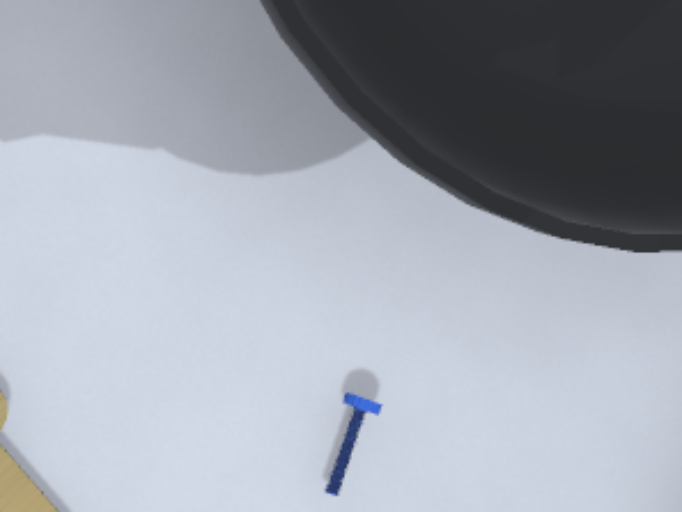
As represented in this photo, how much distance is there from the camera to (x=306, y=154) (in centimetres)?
20.1

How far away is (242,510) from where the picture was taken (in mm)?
196

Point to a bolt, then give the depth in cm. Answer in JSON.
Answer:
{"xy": [350, 439], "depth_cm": 19.8}

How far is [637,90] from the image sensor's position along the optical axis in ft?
0.71

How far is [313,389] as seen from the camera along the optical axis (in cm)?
20.1

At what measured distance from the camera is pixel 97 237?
0.19m

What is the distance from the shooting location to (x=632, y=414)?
0.22 m

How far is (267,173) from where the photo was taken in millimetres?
199

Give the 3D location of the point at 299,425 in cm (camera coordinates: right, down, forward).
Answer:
(-0.8, 3.2, 20.0)

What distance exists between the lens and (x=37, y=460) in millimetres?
185
